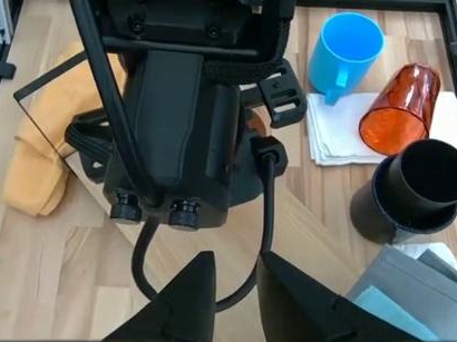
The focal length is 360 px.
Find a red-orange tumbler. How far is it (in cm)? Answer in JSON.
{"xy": [400, 106], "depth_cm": 46.6}
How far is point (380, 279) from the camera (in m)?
0.331
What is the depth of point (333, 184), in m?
0.521
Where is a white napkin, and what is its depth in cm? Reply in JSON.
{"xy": [332, 127], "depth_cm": 53.8}
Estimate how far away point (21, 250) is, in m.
0.479
